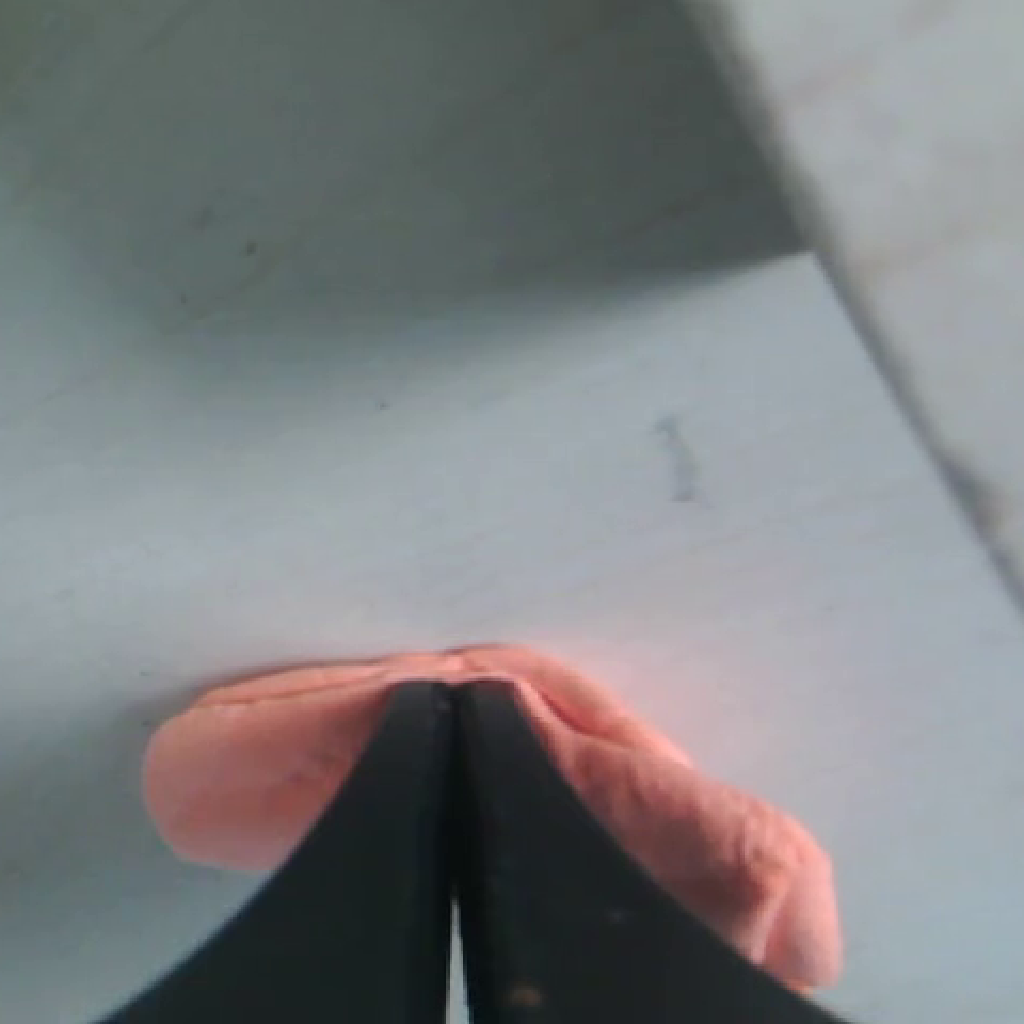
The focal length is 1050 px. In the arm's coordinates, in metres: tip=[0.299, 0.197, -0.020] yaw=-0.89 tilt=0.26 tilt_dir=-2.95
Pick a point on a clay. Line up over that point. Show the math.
Clay: at (244, 775)
Where the gripper would land: (456, 764)
Offset right in the picture ≈ -0.022 m
Offset up in the picture ≈ 0.005 m
Picture right, in the arm's axes = (cos(yaw), sin(yaw)) = (cos(-0.89), sin(-0.89)) = (0.629, -0.777)
Picture up, in the arm's axes = (-sin(yaw), cos(yaw)) = (0.777, 0.629)
Move = offset right × picture right + offset up × picture up = -0.022 × (0.629, -0.777) + 0.005 × (0.777, 0.629) = (-0.010, 0.020) m
New position = tip + move = (0.299, 0.197) + (-0.010, 0.020) = (0.289, 0.217) m
Length of the move = √((-0.010)² + 0.020²) = 0.022 m
Lined up already (within 0.02 m)? 0.022 ≥ 0.02, so no
